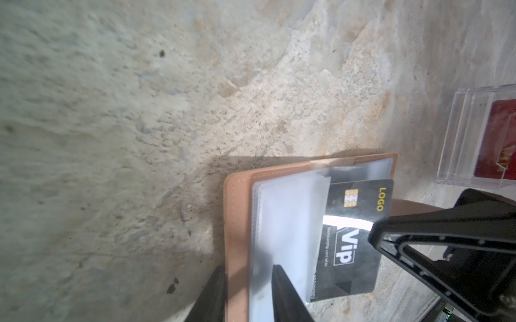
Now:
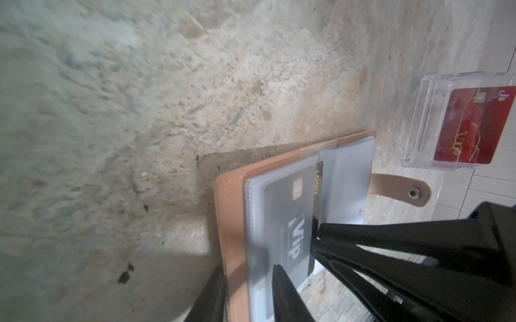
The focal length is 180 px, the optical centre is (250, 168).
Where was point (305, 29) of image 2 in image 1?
[325, 70]
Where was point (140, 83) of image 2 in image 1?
[189, 137]
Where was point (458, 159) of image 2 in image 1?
[503, 176]
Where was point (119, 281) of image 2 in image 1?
[168, 291]
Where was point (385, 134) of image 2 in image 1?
[413, 152]
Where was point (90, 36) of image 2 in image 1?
[157, 108]
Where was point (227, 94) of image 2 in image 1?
[255, 136]
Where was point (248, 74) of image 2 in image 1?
[273, 117]
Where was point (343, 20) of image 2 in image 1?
[362, 54]
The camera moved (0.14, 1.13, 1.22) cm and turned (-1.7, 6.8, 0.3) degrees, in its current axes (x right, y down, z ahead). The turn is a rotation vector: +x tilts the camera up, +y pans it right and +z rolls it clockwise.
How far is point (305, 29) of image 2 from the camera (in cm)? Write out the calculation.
Same point in image 1: (325, 70)
Lens distortion: small, but non-square pixels can throw off triangulation
Depth ≈ 9.2 cm
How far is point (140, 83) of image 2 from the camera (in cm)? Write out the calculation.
Same point in image 1: (189, 137)
Lens distortion: small
With the camera's turn undone = (189, 137) rotated by (1.7, -6.8, -0.3) degrees = (163, 130)
Disparity in y = 130 − 83 = 47 px
Pixels from centre = 130 − 168 = -38 px
Depth = (focal length × move down − pixels from centre × move ahead) ÷ disparity = (180 × 1.13 − (-38) × 1.22) ÷ 47 = (203.4 − (-46.36)) ÷ 47 = 249.76 ÷ 47 = 5.3 cm
